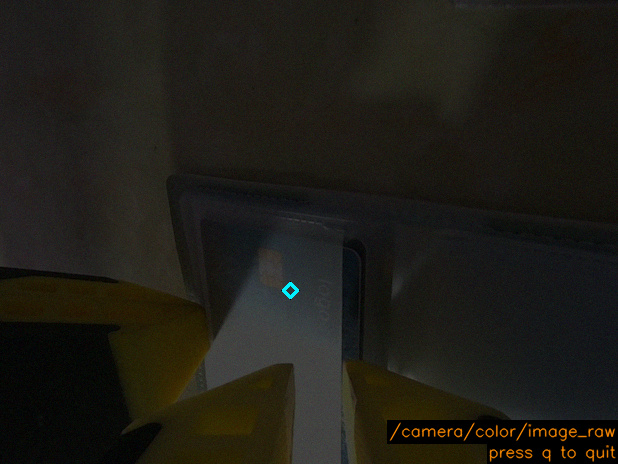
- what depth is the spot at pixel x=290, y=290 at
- Approx. 107 millimeters
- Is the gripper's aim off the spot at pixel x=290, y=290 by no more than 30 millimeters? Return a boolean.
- True
